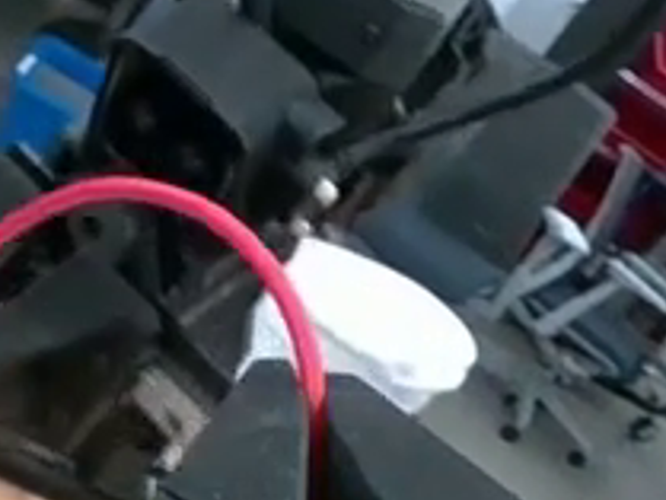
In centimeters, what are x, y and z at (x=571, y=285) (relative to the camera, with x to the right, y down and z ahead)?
(83.0, 12.2, 378.9)

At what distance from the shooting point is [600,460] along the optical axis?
4.069 metres

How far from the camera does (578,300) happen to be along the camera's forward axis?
3679 mm

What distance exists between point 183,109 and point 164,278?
4.7 centimetres

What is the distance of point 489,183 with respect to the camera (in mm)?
3166

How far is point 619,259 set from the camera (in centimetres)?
382.5

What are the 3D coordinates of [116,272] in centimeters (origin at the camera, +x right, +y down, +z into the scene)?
(-5.4, 0.5, 25.0)

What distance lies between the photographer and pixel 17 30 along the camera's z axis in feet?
9.608

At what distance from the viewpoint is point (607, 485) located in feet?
12.666

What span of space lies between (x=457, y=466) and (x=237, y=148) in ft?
0.574

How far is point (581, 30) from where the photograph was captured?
16.272ft

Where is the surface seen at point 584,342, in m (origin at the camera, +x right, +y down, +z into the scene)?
(0.879, 0.328, 3.812)

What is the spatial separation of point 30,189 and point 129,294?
3.8 cm

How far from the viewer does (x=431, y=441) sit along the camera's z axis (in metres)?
0.086

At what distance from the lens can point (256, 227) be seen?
273 mm
